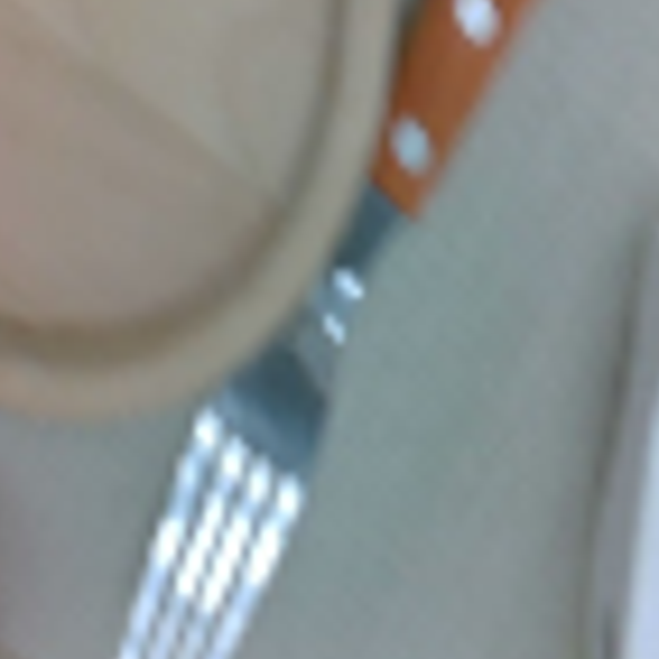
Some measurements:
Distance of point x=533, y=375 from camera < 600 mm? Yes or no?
Yes.
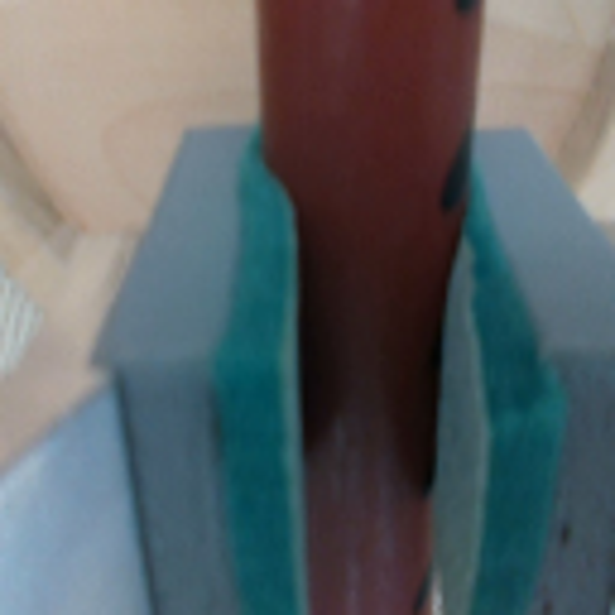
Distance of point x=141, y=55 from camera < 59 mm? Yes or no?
No.
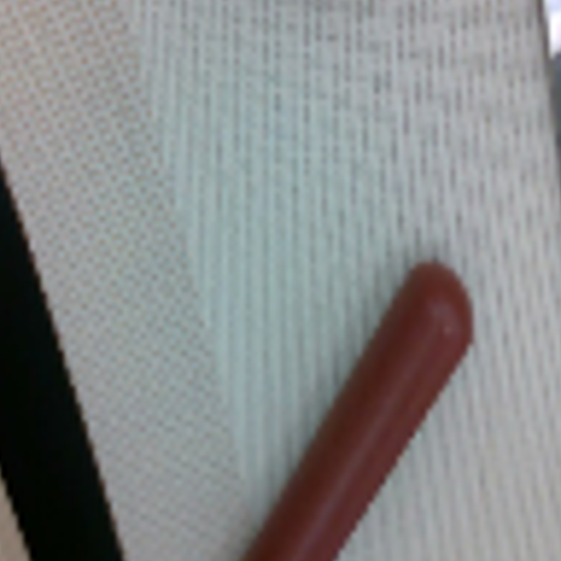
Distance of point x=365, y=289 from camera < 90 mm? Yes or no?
No.
